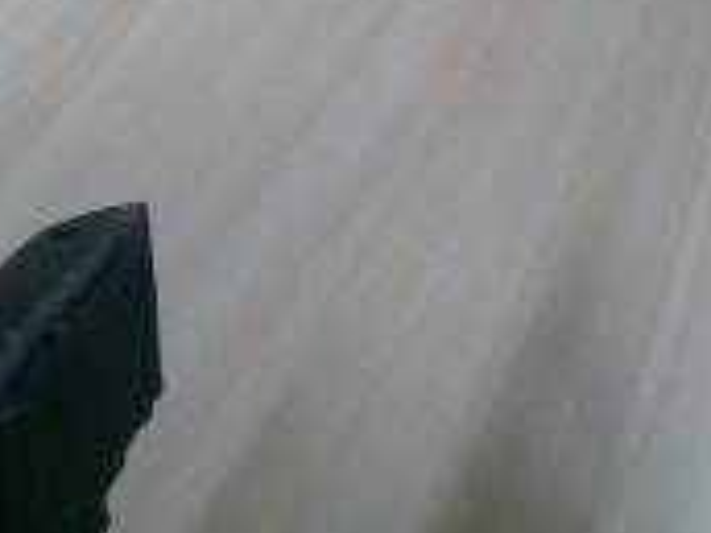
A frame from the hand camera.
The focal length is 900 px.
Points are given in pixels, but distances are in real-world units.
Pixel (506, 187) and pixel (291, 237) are 0.038 m apart.
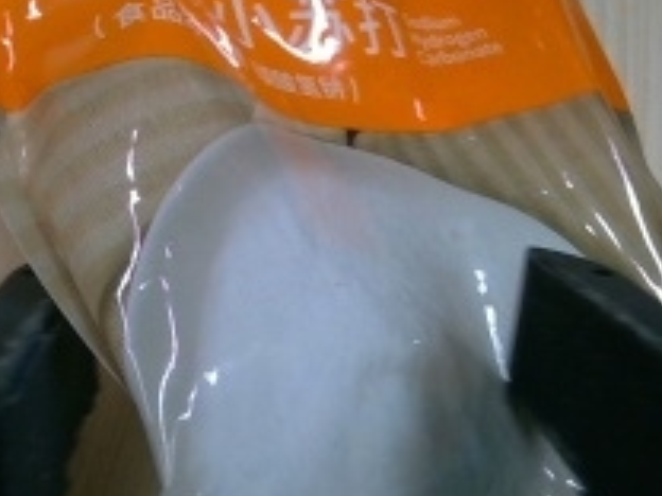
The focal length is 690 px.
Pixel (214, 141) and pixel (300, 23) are 0.041 m apart.
